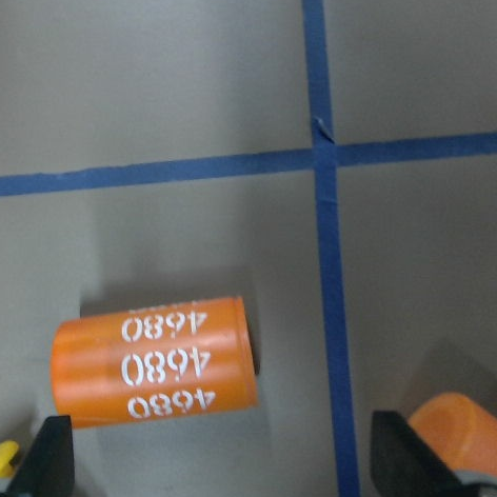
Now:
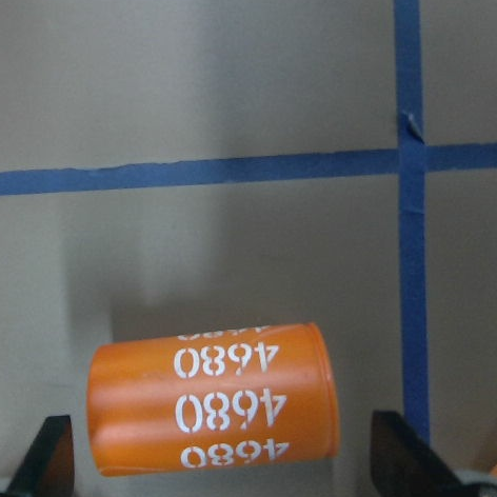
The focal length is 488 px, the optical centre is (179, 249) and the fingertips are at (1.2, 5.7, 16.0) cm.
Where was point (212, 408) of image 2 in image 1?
[151, 364]
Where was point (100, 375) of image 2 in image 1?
[62, 343]
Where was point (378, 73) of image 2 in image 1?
[293, 85]
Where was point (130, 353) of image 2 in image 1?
[87, 325]
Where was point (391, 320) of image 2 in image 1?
[313, 295]
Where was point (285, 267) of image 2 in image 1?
[221, 252]
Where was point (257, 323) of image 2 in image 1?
[195, 298]
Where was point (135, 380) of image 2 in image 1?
[90, 346]
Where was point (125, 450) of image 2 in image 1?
[82, 402]
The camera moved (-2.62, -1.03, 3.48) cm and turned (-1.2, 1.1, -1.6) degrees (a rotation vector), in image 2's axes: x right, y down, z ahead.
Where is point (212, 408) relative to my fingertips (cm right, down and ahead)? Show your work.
In image 1: (151, 364)
Lens distortion: small
Without the rotation = (151, 364) rotated by (1.2, -1.1, 1.6) degrees = (139, 352)
Disparity in x = 139 − 212 = -73 px
Pixels from centre = 139 − 179 = -40 px
Depth = (focal length × move right − pixels from centre × move ahead) / disparity = (488 × (-2.62) − (-40) × 3.48) / (-73) = (-1278.56 − (-139.2)) / (-73) = -1139.36 / (-73) = 15.6 cm
Right of the camera = (x − centre x) × depth / focal length = (212 − 179) × 15.6 / 488 = 1.1 cm
Down from the camera = (y − centre y) × depth / focal length = (408 − 249) × 15.6 / 488 = 5.1 cm
From the fingertips = (right, down, depth) − fingertips = (1.1, 5.1, 15.6) − (1.2, 5.7, 16.0) = (-0.1, -0.6, -0.4) cm
If I closed now, would that point be between the fingertips? yes
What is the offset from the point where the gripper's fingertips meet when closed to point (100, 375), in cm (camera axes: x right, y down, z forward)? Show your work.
In image 1: (62, 343)
Lens distortion: small
Without the rotation = (62, 343) rotated by (1.2, -1.1, 1.6) degrees = (50, 329)
Disparity in x = 50 − 100 = -50 px
Pixels from centre = 50 − 179 = -129 px
Depth = (focal length × move right − pixels from centre × move ahead) / disparity = (488 × (-2.62) − (-129) × 3.48) / (-50) = (-1278.56 − (-448.92)) / (-50) = -829.64 / (-50) = 16.6 cm
Right of the camera = (x − centre x) × depth / focal length = (100 − 179) × 16.6 / 488 = -2.7 cm
Down from the camera = (y − centre y) × depth / focal length = (375 − 249) × 16.6 / 488 = 4.3 cm
From the fingertips = (right, down, depth) − fingertips = (-2.7, 4.3, 16.6) − (1.2, 5.7, 16.0) = (-3.9, -1.4, 0.6) cm
If I closed now, would that point be between the fingertips? maybe
